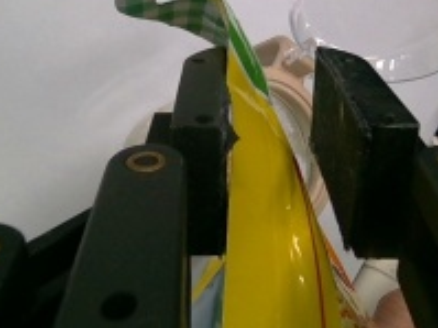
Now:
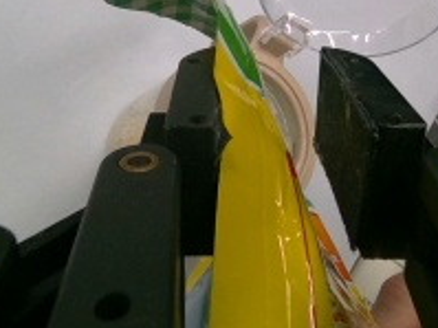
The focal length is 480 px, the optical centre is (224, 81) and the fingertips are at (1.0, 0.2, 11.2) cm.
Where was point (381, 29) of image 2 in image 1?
[405, 56]
